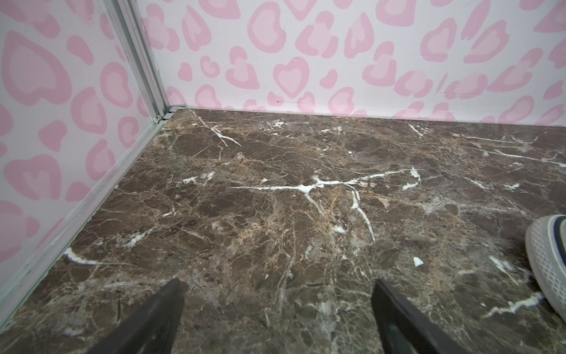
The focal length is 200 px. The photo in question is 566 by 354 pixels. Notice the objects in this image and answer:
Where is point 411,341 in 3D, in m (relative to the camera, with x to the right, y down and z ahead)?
(0.047, 0.053, 0.068)

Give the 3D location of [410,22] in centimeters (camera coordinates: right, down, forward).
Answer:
(23.8, -25.2, 34.6)

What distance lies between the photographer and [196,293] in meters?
0.182

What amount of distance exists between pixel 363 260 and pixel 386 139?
0.236 m

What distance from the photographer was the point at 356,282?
191mm

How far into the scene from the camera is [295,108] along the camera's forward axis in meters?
0.440

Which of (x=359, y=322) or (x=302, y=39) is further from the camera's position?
(x=302, y=39)

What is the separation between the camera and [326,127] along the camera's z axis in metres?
0.383

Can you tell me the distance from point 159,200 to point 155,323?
209 mm

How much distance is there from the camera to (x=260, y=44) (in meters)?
0.378

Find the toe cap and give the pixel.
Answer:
(548,260)

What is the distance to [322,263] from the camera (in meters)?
0.203

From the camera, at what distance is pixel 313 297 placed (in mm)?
182

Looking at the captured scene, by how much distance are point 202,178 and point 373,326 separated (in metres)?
0.248

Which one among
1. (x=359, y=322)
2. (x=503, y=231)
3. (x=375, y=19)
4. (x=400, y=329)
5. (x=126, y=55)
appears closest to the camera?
(x=400, y=329)

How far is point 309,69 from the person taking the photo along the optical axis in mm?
399

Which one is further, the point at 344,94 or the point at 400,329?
the point at 344,94

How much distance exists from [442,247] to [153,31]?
0.553 meters
